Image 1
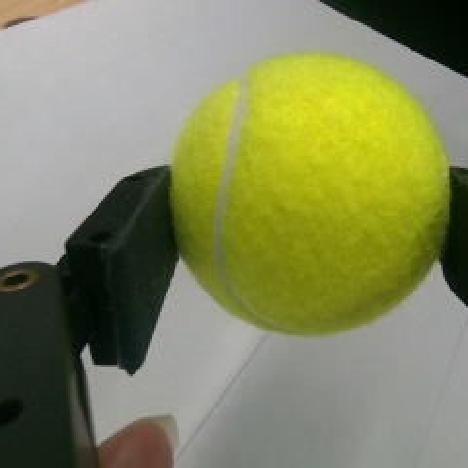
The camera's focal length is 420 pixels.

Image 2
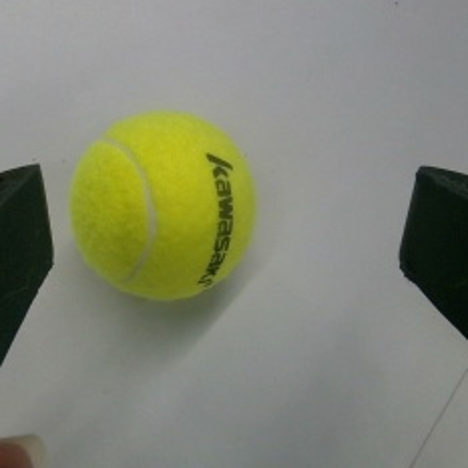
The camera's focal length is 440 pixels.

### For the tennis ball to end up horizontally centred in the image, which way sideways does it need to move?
right

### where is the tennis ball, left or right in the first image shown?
right

